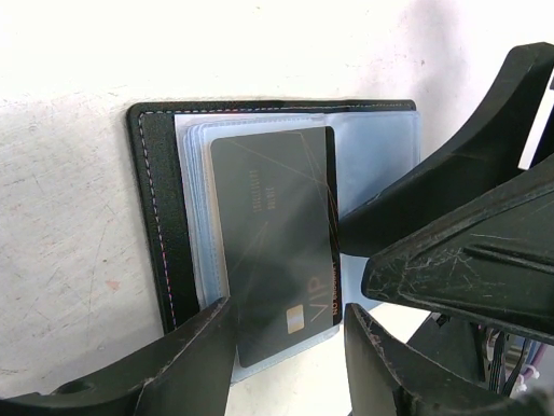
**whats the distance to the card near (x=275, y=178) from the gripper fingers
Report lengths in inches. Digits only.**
1.9

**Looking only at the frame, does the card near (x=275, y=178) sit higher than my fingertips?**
yes

